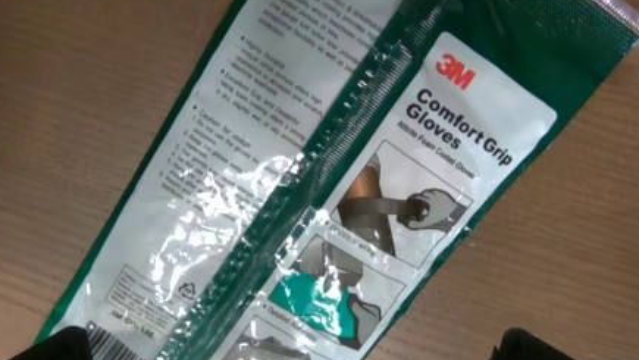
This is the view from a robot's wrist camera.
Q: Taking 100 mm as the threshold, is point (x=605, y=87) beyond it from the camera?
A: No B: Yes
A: B: Yes
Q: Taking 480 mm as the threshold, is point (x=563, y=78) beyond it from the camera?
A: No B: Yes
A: A: No
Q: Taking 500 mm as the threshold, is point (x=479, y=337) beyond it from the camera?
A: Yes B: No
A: B: No
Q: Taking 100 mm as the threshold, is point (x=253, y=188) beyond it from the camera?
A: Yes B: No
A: A: Yes
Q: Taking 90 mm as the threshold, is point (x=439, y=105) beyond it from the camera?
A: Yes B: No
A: A: Yes
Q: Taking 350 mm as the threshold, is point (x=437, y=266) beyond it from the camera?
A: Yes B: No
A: B: No
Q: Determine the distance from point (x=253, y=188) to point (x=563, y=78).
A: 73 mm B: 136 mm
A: B: 136 mm
